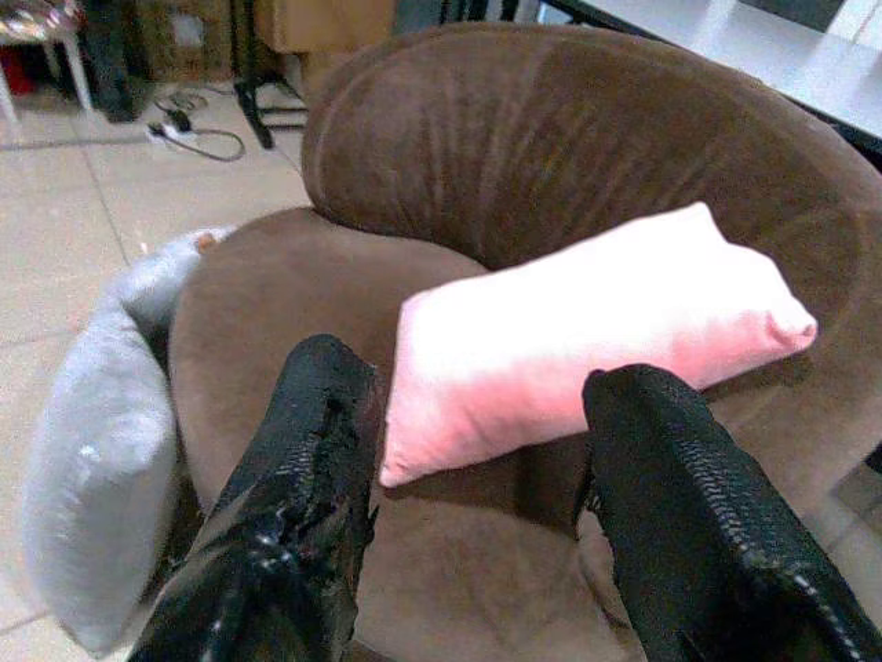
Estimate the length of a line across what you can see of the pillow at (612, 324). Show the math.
True size ≈ 37.1 cm
Opposite edges: (391, 399), (776, 269)
Size in pixels = sqrt((776 - 391)^2 + (399 - 269)^2) = 406 px
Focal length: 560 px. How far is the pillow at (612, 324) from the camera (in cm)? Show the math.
Distance from the camera = focal length * true size / size in pixels = 560 * 37.1 / 406 = 51.2 cm
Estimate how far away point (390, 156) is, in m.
0.87
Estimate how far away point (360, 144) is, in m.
0.86
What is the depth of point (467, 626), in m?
0.51
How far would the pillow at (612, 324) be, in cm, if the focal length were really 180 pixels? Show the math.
Distance from the camera = focal length * true size / size in pixels = 180 * 37.1 / 406 = 16.4 cm
